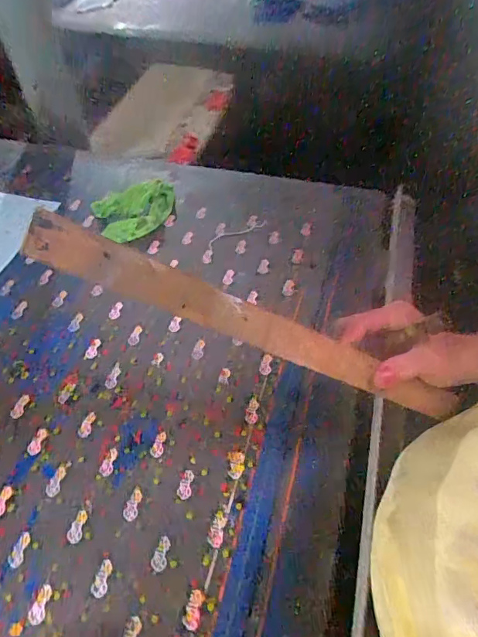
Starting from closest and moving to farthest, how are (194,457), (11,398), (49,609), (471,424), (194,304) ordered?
1. (194,304)
2. (471,424)
3. (49,609)
4. (194,457)
5. (11,398)

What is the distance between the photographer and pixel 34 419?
59.0 cm

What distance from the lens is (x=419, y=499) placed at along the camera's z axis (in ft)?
1.207

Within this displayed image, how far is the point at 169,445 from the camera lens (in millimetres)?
560

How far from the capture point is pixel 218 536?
0.491m

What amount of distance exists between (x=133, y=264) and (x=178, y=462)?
1.088 ft

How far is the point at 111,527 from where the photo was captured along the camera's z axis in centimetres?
49.7

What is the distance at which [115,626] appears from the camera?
440 mm

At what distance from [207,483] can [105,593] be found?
15.1 cm

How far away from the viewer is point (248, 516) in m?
0.507

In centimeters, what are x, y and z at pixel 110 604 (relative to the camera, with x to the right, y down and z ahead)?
(-13.1, 29.1, 45.2)

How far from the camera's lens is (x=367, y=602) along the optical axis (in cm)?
41.3

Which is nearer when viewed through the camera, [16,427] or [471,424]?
[471,424]

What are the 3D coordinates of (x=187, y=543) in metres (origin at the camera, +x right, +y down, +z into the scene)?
(-0.056, 0.247, 0.486)

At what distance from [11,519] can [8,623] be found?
0.102m

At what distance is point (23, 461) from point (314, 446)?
0.361 meters

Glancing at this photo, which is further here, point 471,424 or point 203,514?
point 203,514

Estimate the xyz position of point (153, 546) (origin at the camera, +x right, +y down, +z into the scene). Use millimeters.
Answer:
(-93, 249, 483)

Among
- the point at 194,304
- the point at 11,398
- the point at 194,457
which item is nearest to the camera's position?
the point at 194,304

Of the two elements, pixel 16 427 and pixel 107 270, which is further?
pixel 16 427

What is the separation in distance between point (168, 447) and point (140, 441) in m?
0.037

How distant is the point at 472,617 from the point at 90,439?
17.70 inches

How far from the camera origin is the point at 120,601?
0.453 m
